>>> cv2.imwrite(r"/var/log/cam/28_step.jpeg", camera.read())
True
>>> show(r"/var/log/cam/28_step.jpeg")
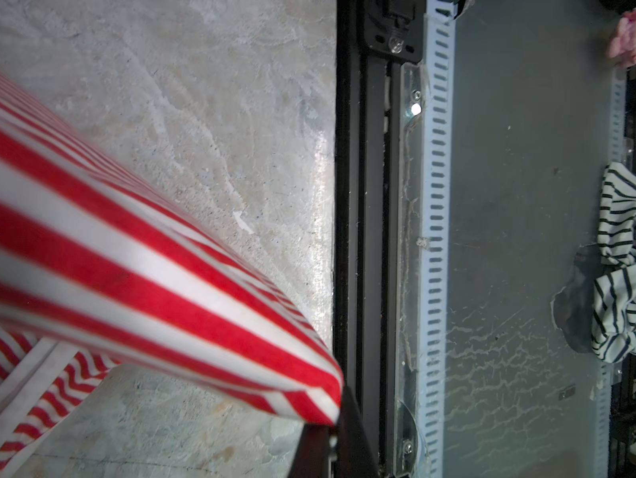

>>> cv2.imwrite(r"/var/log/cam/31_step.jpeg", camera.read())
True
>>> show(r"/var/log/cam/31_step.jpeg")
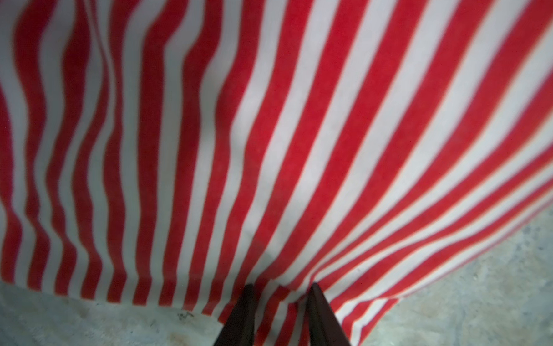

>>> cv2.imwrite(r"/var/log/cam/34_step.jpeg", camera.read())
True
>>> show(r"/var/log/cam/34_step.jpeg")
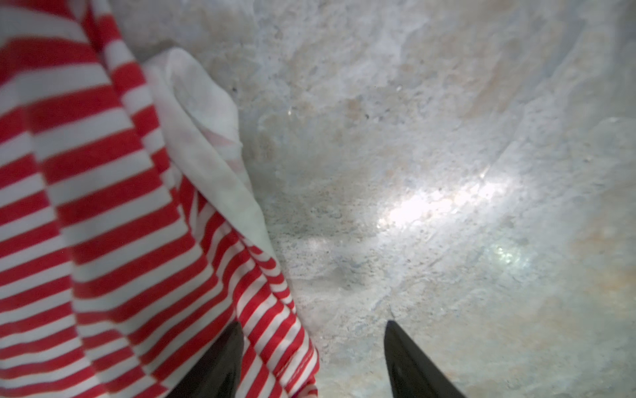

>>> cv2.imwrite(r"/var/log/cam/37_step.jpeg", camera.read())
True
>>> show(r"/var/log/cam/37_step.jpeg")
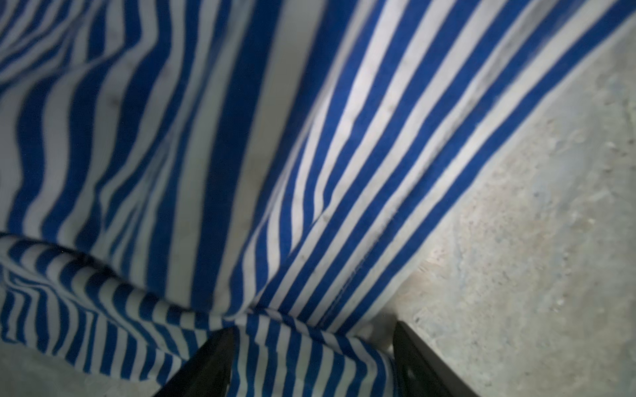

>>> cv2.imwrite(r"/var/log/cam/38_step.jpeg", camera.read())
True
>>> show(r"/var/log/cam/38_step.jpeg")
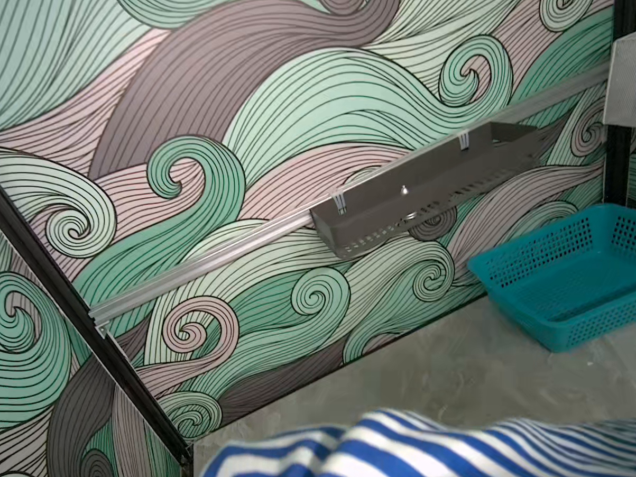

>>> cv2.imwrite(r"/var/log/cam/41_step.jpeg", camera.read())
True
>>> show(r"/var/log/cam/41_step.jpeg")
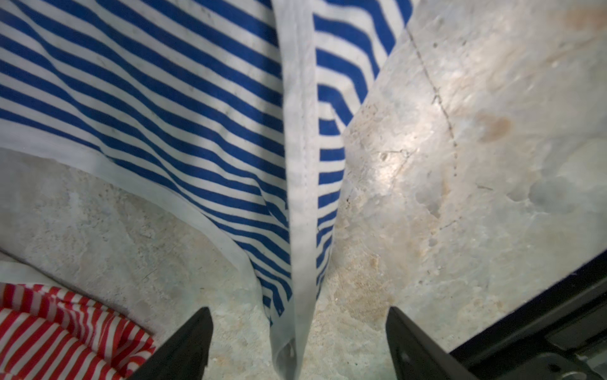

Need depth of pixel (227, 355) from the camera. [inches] 7.0
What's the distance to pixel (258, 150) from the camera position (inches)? 4.1
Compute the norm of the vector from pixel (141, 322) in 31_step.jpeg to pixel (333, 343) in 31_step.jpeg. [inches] 4.5
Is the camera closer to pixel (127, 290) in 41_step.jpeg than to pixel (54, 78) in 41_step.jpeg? No.
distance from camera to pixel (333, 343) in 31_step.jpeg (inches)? 2.4
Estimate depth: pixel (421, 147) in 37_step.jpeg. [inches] 2.9
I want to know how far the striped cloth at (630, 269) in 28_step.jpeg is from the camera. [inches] 15.5
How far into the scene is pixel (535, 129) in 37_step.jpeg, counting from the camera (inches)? 2.8
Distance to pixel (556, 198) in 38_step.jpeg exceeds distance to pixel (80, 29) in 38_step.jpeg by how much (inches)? 18.5
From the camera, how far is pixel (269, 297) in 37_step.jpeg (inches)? 3.8
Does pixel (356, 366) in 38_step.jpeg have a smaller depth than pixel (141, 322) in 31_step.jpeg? No.
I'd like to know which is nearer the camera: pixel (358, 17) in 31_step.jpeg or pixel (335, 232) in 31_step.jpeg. pixel (358, 17) in 31_step.jpeg
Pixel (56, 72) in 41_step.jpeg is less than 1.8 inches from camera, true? No.
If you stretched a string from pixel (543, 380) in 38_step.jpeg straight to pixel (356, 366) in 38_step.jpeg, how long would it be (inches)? 14.2
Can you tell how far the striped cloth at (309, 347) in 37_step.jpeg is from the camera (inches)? 3.6
